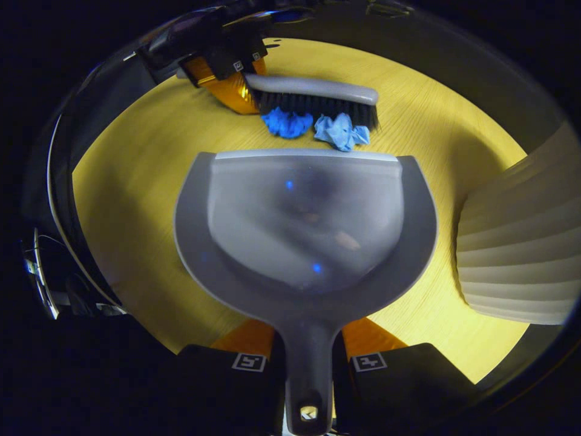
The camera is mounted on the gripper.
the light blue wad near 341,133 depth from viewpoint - 154 mm
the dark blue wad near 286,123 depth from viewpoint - 168 mm
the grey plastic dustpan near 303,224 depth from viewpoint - 161 mm
